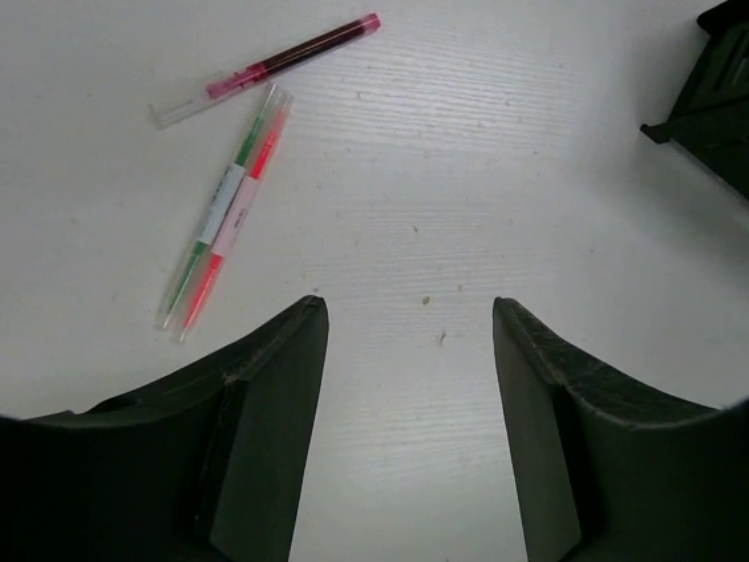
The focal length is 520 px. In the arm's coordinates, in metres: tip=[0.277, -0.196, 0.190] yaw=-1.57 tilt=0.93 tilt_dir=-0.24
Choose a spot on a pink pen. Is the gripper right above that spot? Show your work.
Pink pen: at (286, 53)
Spot straight below the gripper: (333, 279)
Error right in the image ~ -0.028 m
Error up in the image ~ 0.133 m
Image right, in the arm's axes = (cos(yaw), sin(yaw)) = (cos(-1.57), sin(-1.57)) = (0.001, -1.000)
Image up, in the arm's axes = (-sin(yaw), cos(yaw)) = (1.000, 0.001)
Move = error right * image right + error up * image up = -0.028 * (0.001, -1.000) + 0.133 * (1.000, 0.001) = (0.133, 0.028) m
Goal = tip + move = (0.277, -0.196) + (0.133, 0.028) = (0.410, -0.168) m
Distance to move = sqrt(0.133**2 + 0.028**2) = 0.136 m
Lined up (within 0.02 m)? 0.136 >= 0.02, so no
